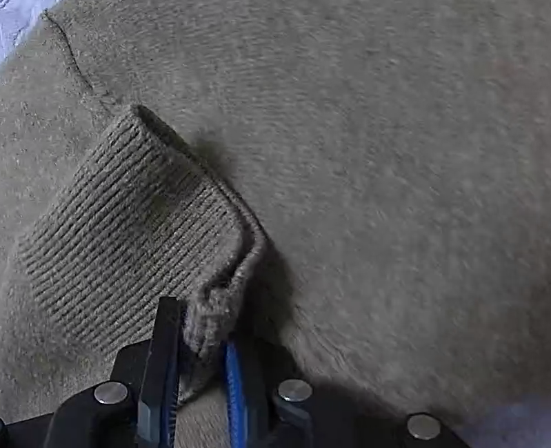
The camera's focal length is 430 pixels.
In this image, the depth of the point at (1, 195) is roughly 6.1 inches.
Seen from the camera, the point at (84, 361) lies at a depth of 5.0 inches.
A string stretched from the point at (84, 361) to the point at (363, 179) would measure 4.1 inches.
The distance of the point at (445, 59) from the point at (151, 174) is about 3.3 inches.
